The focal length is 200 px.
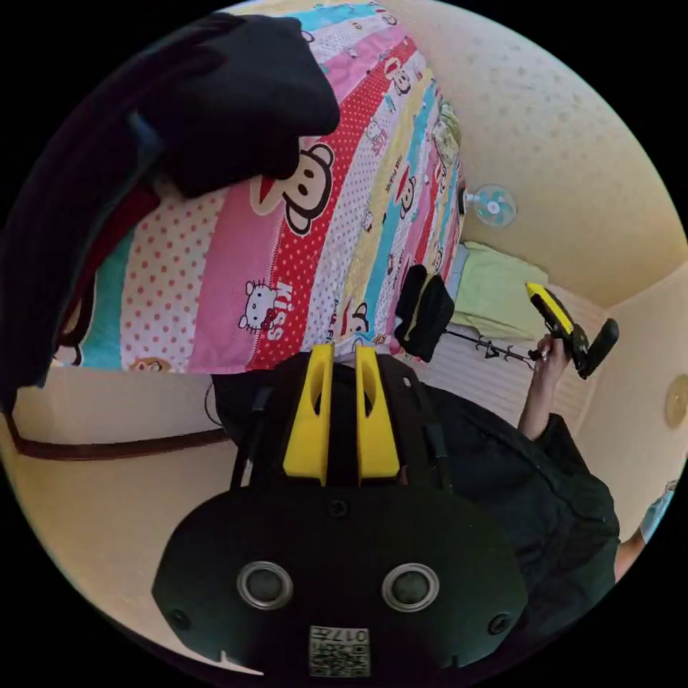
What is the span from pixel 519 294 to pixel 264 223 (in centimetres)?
269.6

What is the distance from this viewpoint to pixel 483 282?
198.5 cm

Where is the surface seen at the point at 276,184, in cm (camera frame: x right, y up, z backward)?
(-11.5, 26.9, -24.8)

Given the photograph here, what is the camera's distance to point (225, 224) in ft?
0.708

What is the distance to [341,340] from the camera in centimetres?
52.8

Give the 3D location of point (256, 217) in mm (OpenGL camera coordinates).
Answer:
(-139, 202, -249)

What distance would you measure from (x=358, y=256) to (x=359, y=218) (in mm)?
97

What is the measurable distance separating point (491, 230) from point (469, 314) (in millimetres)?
1007

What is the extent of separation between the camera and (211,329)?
255 millimetres

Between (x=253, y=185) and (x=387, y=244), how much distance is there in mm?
459

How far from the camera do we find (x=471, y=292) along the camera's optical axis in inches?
80.87

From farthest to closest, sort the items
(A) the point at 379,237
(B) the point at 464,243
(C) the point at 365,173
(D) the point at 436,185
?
(B) the point at 464,243
(D) the point at 436,185
(A) the point at 379,237
(C) the point at 365,173

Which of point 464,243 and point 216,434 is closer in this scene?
point 216,434

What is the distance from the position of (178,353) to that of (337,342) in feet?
1.174

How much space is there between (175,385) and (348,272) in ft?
2.793

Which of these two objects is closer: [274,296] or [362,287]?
[274,296]

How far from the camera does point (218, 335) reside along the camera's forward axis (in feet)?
0.882

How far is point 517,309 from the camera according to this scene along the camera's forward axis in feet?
6.024

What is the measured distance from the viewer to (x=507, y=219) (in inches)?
40.17

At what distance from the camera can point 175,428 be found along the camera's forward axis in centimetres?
71.5

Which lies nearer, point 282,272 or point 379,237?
point 282,272

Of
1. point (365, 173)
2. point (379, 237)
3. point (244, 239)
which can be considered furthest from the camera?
point (379, 237)

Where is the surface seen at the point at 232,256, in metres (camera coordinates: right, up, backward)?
(-0.164, 0.134, -0.244)
